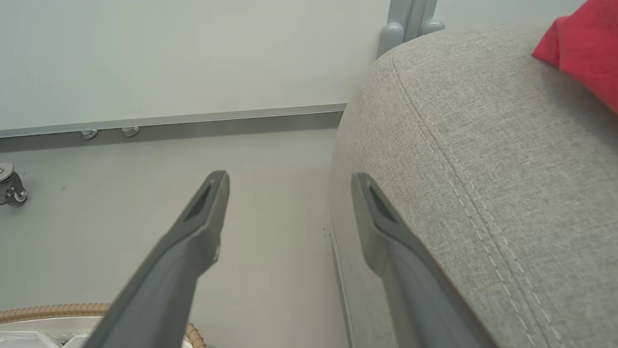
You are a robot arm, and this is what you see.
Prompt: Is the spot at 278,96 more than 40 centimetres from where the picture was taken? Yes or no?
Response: yes

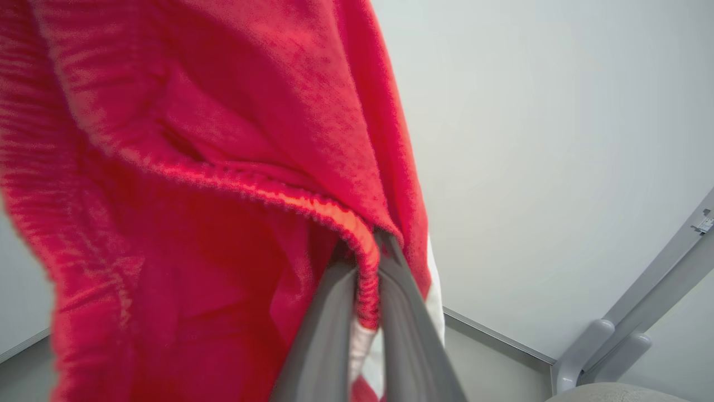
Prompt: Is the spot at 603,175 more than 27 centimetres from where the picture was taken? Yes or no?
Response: yes

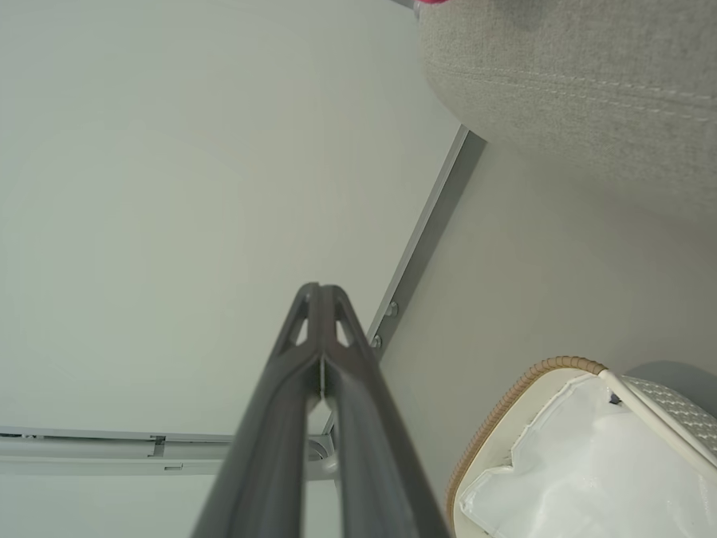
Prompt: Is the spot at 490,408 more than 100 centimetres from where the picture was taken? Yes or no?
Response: no

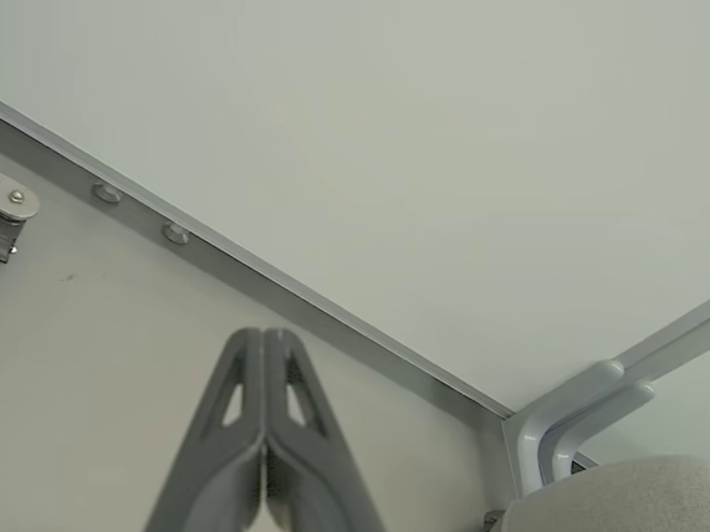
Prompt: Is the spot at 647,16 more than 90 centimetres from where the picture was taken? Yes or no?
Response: no

